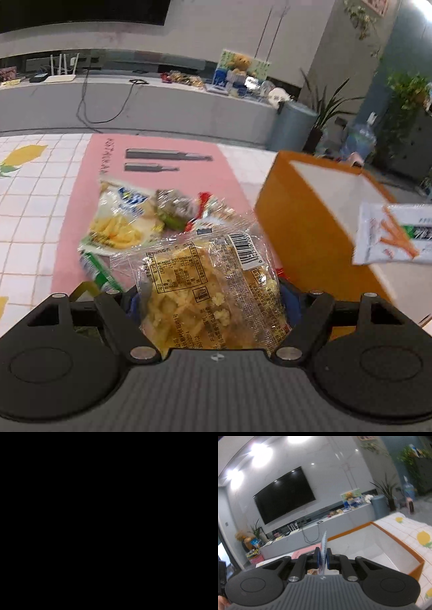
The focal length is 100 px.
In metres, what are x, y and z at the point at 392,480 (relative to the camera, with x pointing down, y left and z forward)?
(-0.928, -1.420, 1.549)

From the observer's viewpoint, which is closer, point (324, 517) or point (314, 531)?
point (314, 531)

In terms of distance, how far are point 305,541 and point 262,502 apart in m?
1.139

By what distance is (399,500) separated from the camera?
1638mm

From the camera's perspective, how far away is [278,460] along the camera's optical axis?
1517 mm

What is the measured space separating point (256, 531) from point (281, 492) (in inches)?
40.68

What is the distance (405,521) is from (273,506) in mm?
1919

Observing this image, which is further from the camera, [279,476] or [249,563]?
[249,563]

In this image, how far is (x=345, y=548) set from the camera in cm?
39.8

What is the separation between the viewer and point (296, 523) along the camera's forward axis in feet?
5.963

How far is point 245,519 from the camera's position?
1869 mm

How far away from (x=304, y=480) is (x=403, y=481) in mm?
2091

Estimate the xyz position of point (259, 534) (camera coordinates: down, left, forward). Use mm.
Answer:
(198, 1405, 1866)

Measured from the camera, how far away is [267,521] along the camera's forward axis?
5.873 feet

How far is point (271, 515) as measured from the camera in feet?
5.745

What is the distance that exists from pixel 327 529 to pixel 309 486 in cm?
77.5

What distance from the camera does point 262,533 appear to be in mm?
1939

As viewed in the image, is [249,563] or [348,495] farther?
[249,563]

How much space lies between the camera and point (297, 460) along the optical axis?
1.527 meters

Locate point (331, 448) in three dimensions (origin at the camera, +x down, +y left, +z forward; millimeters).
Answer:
(-1420, -138, 1451)

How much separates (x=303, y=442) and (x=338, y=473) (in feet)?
3.164
